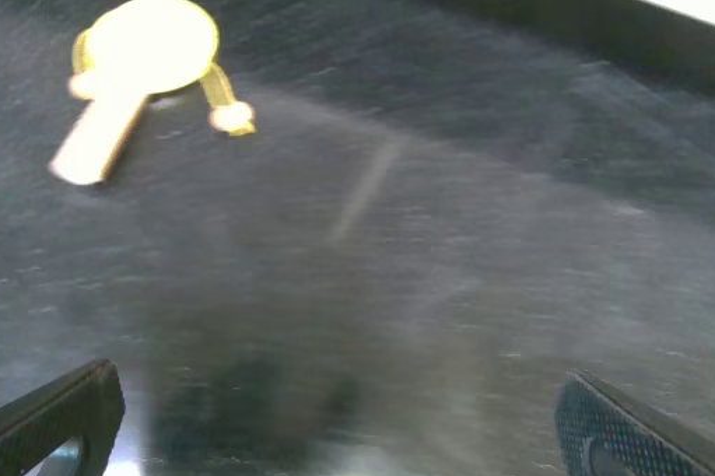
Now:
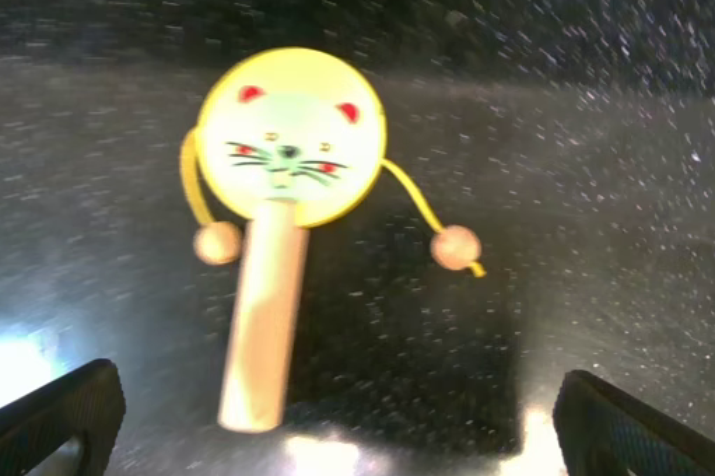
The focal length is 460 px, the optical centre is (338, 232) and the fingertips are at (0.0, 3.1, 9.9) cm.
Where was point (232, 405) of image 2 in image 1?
[66, 156]
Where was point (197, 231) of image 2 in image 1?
[72, 76]
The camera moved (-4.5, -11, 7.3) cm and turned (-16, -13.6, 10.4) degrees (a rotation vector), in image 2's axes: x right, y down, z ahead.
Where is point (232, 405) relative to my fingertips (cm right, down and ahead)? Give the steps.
Same point in image 1: (66, 156)
Lens distortion: small
With the camera's turn undone = (66, 156) rotated by (16, 13.6, -10.4) degrees = (164, 72)
Shift in y = 72 − 405 = -333 px
Pixels from centre = 72 − 232 = -160 px
Depth = (focal length × move down − pixels from centre × move ahead) / shift = (460 × (-11) − (-160) × 7.3) / (-333) = (-5060 − (-1168)) / (-333) = -3892 / (-333) = 11.7 cm
Right of the camera = (x − centre x) × depth / focal length = (232 − 338) × 11.7 / 460 = -2.7 cm
Down from the camera = (y − centre y) × depth / focal length = (405 − 232) × 11.7 / 460 = 4.4 cm
From the fingertips = (right, down, depth) − fingertips = (-2.7, 4.4, 11.7) − (0.0, 3.1, 9.9) = (-2.7, 1.3, 1.8) cm
Would closing now pinch that exact spot? no
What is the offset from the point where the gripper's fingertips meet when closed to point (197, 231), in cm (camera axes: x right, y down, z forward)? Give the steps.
Same point in image 1: (72, 76)
Lens distortion: small
With the camera's turn undone = (72, 76) rotated by (16, 13.6, -10.4) degrees = (145, -13)
Shift in y = -13 − 231 = -244 px
Pixels from centre = -13 − 232 = -245 px
Depth = (focal length × move down − pixels from centre × move ahead) / shift = (460 × (-11) − (-245) × 7.3) / (-244) = (-5060 − (-1788.5)) / (-244) = -3271.5 / (-244) = 13.4 cm
Right of the camera = (x − centre x) × depth / focal length = (197 − 338) × 13.4 / 460 = -4.1 cm
Down from the camera = (y − centre y) × depth / focal length = (231 − 232) × 13.4 / 460 = 0.0 cm
From the fingertips = (right, down, depth) − fingertips = (-4.1, 0.0, 13.4) − (0.0, 3.1, 9.9) = (-4.1, -3.1, 3.5) cm
Would closing now pinch that exact spot? no
